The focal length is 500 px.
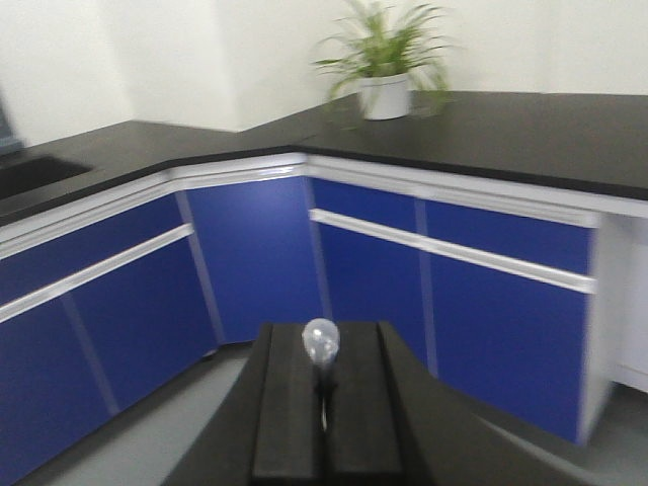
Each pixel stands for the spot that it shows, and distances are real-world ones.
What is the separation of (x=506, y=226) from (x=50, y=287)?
3.575 ft

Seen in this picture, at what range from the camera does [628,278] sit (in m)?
1.25

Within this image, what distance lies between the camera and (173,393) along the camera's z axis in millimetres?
1580

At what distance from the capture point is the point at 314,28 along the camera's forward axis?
174.2 cm

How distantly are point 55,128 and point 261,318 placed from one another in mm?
1036

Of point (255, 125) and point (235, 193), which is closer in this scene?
point (235, 193)

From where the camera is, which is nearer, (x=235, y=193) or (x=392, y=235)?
(x=392, y=235)

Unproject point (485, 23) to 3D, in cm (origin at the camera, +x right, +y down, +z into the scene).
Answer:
(51.1, -65.0, 159.4)

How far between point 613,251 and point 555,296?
0.17m

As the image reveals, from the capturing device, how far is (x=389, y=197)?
1266 mm

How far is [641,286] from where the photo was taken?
50.10 inches

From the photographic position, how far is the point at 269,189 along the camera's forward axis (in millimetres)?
1461

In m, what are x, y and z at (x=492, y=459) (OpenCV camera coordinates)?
(0.023, 0.031, 0.068)

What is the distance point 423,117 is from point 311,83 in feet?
1.63

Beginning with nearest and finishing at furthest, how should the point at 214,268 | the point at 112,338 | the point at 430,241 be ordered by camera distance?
the point at 430,241 < the point at 112,338 < the point at 214,268

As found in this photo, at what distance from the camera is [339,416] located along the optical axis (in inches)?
3.38

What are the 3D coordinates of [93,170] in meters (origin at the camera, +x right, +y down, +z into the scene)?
(-0.636, -0.161, 1.389)

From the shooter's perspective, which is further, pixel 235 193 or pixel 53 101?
pixel 53 101

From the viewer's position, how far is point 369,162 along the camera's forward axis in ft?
4.10

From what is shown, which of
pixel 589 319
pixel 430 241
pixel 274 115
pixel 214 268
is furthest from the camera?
pixel 274 115

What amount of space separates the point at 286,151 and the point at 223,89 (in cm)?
33.1

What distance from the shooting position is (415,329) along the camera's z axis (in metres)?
1.40

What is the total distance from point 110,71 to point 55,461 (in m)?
1.36
